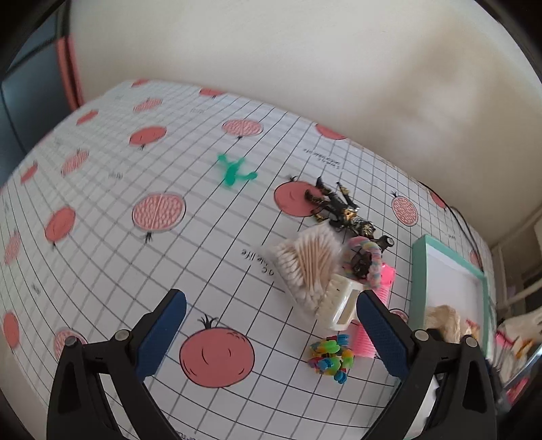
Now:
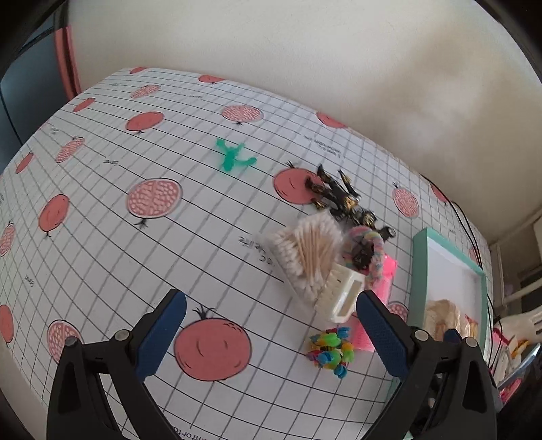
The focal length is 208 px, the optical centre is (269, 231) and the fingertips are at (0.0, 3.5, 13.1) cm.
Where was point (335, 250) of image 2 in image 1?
[334, 261]
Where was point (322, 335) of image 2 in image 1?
[323, 343]
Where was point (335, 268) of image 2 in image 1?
[334, 279]
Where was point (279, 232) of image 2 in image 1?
[280, 244]
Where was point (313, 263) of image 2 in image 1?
[313, 273]
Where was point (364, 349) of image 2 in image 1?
[364, 355]
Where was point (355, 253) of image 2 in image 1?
[354, 263]
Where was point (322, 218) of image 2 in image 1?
[322, 230]
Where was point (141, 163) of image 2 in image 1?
[145, 177]
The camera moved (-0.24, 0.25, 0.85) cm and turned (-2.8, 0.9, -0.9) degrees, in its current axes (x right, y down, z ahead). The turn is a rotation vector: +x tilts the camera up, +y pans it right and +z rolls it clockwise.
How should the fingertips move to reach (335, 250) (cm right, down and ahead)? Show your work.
Match in image 1: (334, 261)
Lens distortion: small
Corrected for the turn = (334, 261) rotated by (2.8, -0.9, 0.9) degrees = (330, 252)
Parallax in x = 330 − 335 = -5 px, too small to triangulate
Depth ≈ 20.0 cm
Right of the camera ≈ 6.6 cm
Down from the camera ≈ 1.8 cm
Offset = (right, down, depth) − fingertips = (6.6, 1.8, 20.0) − (0.0, 3.5, 13.1) = (6.6, -1.7, 6.9) cm
Would the fingertips close on that exact spot? no
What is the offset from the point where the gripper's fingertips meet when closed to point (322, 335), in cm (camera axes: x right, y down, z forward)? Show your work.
Match in image 1: (323, 343)
Lens distortion: too large to triangulate
Depth ≈ 15.5 cm
Right of the camera ≈ 4.4 cm
Down from the camera ≈ 8.7 cm
Offset = (right, down, depth) − fingertips = (4.4, 8.7, 15.5) − (0.0, 3.5, 13.1) = (4.4, 5.2, 2.4) cm
Would the fingertips close on that exact spot? no
